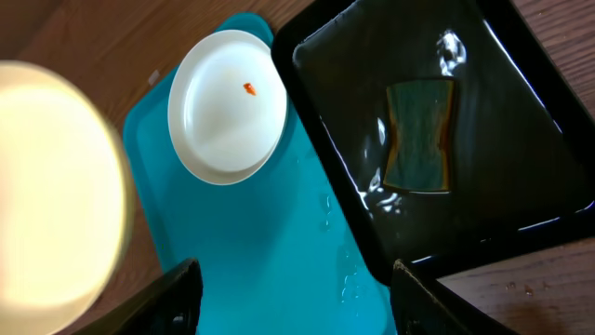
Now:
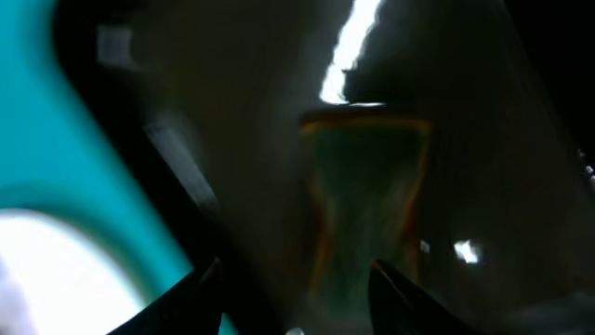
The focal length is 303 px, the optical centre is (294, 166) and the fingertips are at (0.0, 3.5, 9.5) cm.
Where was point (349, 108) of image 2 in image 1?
[411, 79]
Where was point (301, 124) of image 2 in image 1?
[385, 87]
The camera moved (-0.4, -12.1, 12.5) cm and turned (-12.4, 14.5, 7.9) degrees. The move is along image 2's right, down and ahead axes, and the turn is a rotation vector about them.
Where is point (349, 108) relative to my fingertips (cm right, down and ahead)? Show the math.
Same point in image 1: (411, 79)
Lens distortion: small
With the camera's turn undone = (411, 79) rotated by (12.4, -14.5, -7.9) degrees = (318, -1)
Parallax in y = -1 - 108 = -109 px
Pixels from centre = -1 - 166 = -167 px
Depth = (focal length × move down - pixels from centre × move ahead) / parallax = (303 × (-12.1) - (-167) × 12.5) / (-109) = (-3666.3 - (-2087.5)) / (-109) = -1578.8 / (-109) = 14.5 cm
Right of the camera = (x - centre x) × depth / focal length = (349 - 294) × 14.5 / 303 = 2.6 cm
Down from the camera = (y - centre y) × depth / focal length = (108 - 166) × 14.5 / 303 = -2.8 cm
Offset = (right, down, depth) - fingertips = (2.6, -2.8, 14.5) - (0.0, 3.5, 9.5) = (2.6, -6.3, 5.0) cm
Between the fingers? no
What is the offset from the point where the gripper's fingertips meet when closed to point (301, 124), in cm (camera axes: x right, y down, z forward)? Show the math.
Same point in image 1: (385, 87)
Lens distortion: small
With the camera's turn undone = (385, 87) rotated by (12.4, -14.5, -7.9) degrees = (293, 9)
Parallax in y = 9 - 124 = -115 px
Pixels from centre = 9 - 166 = -157 px
Depth = (focal length × move down - pixels from centre × move ahead) / parallax = (303 × (-12.1) - (-157) × 12.5) / (-115) = (-3666.3 - (-1962.5)) / (-115) = -1703.8 / (-115) = 14.8 cm
Right of the camera = (x - centre x) × depth / focal length = (301 - 294) × 14.8 / 303 = 0.3 cm
Down from the camera = (y - centre y) × depth / focal length = (124 - 166) × 14.8 / 303 = -2.1 cm
Offset = (right, down, depth) - fingertips = (0.3, -2.1, 14.8) - (0.0, 3.5, 9.5) = (0.3, -5.6, 5.3) cm
Between the fingers? no
